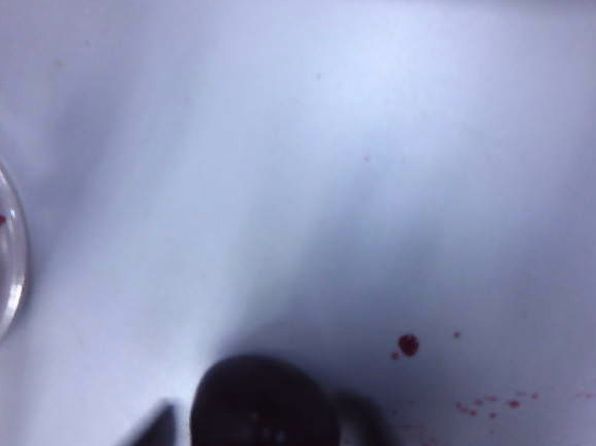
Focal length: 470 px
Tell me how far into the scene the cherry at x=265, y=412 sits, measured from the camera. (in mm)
Around 90 mm
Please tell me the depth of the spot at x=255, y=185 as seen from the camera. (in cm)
Around 11.1 cm
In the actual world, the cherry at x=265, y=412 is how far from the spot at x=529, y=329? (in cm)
Around 5.8 cm
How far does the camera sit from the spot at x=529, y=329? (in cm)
Around 9.9 cm
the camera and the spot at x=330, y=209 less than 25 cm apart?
Yes
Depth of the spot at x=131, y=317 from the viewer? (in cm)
Around 12.1 cm
